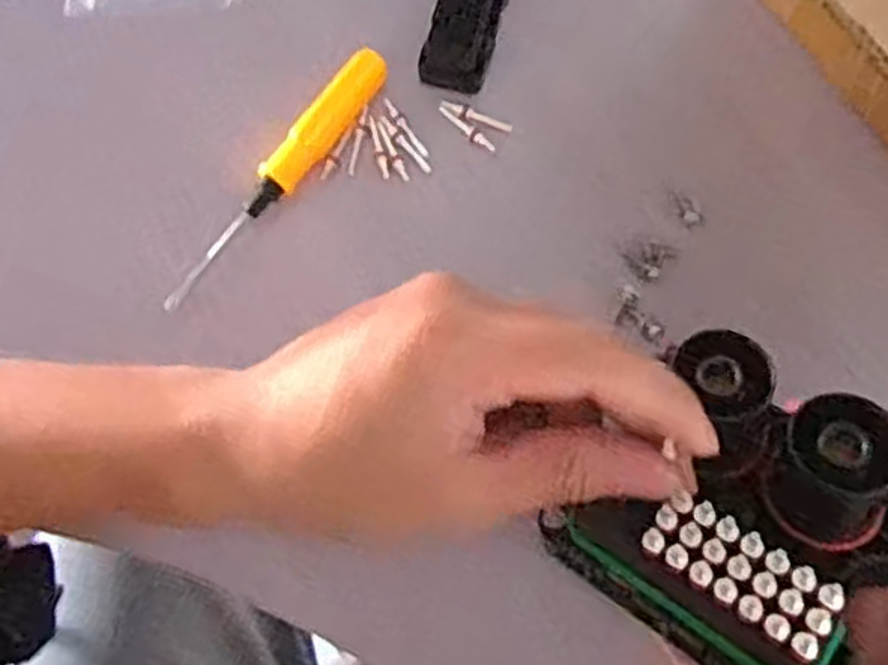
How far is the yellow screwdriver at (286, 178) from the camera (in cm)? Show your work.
Edges: (381, 55), (169, 310)
Real span across the line of sight ≈ 12.9 cm
Span in pixels = √((381 - 169)² + (310 - 55)²) = 332 px
Focal length ≈ 880 px
Depth = focal length × real span / span in pixels = 880 × 12.9 / 332 = 34.2 cm
